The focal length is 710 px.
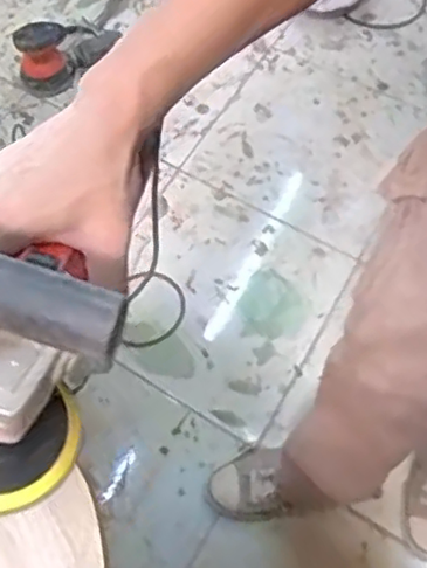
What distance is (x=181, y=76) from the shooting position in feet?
1.345

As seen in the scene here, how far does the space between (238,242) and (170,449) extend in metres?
0.393

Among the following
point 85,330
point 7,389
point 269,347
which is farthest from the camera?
point 269,347

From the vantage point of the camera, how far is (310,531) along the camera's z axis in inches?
44.86

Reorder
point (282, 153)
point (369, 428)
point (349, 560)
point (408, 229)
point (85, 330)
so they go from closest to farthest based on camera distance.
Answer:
point (85, 330) < point (408, 229) < point (369, 428) < point (349, 560) < point (282, 153)

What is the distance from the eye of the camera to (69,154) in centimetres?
40.4

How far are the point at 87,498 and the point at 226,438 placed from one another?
0.772 metres

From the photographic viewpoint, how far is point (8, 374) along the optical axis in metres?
0.384

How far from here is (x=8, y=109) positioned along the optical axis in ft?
4.786

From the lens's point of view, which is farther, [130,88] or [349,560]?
[349,560]

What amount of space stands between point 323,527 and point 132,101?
902mm

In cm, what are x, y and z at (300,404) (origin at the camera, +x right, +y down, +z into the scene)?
(14.2, 19.6, 122.5)

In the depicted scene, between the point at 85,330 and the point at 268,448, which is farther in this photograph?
the point at 268,448

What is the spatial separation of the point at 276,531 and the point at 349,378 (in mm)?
371

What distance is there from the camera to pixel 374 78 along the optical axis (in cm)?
149.6

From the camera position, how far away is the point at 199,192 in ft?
4.492

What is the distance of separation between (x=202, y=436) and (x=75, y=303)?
897mm

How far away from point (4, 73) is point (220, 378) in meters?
0.837

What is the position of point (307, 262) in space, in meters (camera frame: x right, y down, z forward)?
(0.171, -0.043, 1.318)

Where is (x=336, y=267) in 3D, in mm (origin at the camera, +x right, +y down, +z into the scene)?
(224, -35, 1313)

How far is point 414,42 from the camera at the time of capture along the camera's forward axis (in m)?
1.569

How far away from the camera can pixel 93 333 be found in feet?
1.072
